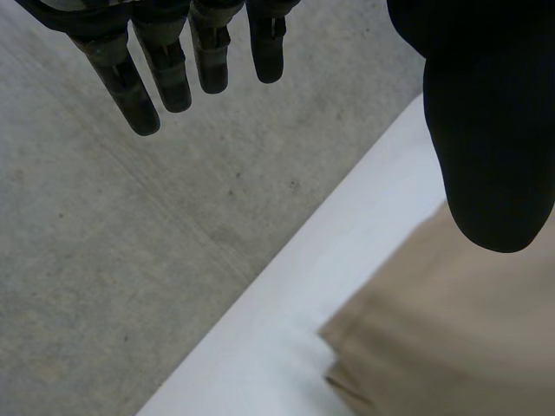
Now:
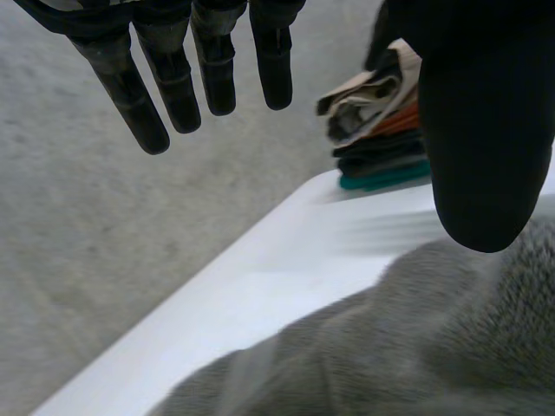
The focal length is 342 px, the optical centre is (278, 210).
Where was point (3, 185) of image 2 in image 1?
[157, 150]
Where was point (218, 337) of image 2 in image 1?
[361, 243]
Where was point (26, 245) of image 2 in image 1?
[183, 196]
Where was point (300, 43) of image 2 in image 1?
out of view
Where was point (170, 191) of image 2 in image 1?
[283, 132]
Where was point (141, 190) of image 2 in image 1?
[259, 136]
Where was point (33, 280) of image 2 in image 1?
[194, 223]
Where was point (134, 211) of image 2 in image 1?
[257, 156]
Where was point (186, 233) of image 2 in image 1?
[304, 169]
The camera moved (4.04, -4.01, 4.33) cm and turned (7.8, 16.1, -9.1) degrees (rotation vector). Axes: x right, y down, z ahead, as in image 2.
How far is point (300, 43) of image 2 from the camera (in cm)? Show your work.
Match in image 1: out of view, so can't triangulate
Estimated depth ≈ 98.0 cm
